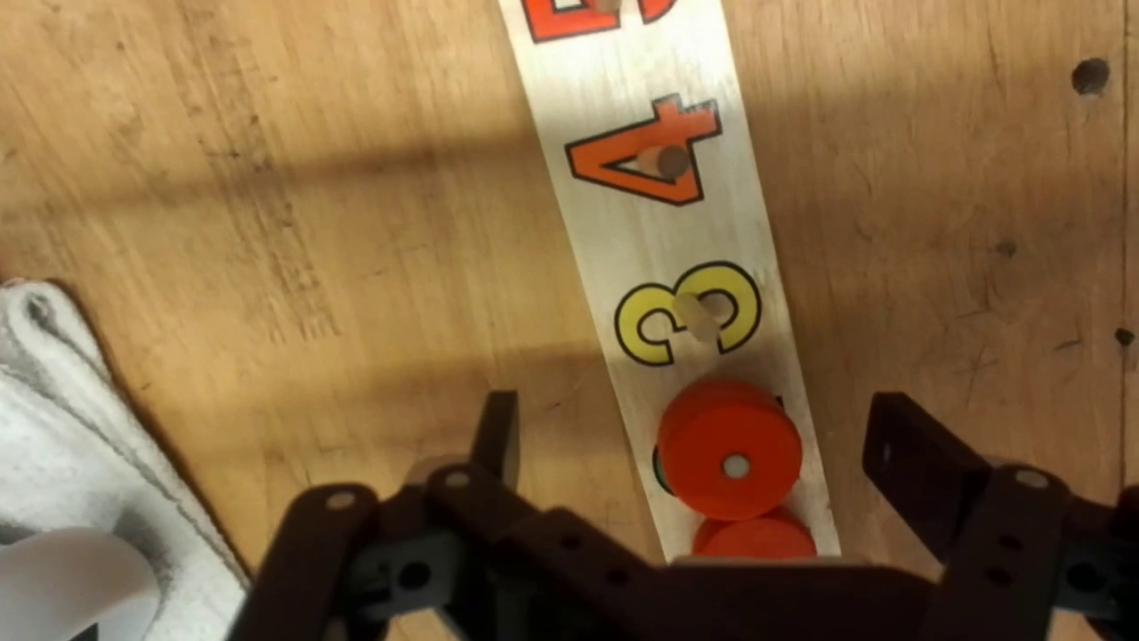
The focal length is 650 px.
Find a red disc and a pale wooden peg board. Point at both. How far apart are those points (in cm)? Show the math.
Red disc: pixel (730, 443), depth ≈ 17.2 cm
Pale wooden peg board: pixel (599, 74), depth ≈ 17.7 cm
Difference across the image ≈ 10.5 cm
Depth difference = 17.7 - 17.2 = 0.5 cm
Distance = √(difference across the image² + depth difference²) = √(10.5² + 0.5²) = 10.5 cm
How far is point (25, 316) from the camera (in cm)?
18.9
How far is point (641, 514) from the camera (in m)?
0.214
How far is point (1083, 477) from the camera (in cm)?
20.8
